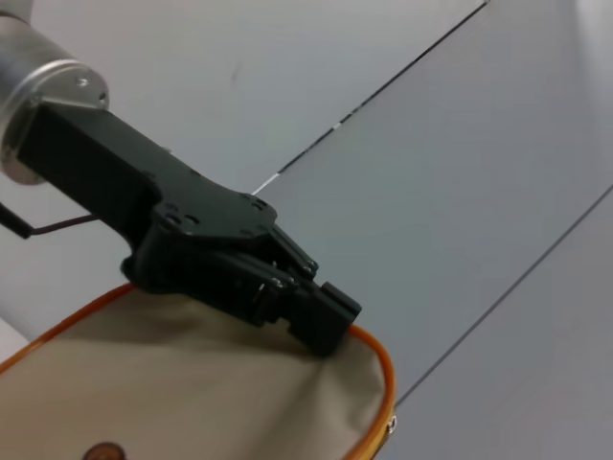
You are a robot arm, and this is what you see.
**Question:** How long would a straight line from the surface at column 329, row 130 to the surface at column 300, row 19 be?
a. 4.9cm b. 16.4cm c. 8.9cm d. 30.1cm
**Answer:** b. 16.4cm

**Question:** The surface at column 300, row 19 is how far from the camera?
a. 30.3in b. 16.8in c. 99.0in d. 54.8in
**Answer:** a. 30.3in

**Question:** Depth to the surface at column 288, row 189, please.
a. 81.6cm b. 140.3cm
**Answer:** a. 81.6cm

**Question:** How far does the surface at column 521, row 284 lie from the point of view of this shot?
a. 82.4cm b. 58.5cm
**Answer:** b. 58.5cm

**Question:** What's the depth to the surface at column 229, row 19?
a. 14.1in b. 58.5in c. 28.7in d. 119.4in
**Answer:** c. 28.7in

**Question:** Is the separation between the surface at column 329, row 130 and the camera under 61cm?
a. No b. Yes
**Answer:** a. No

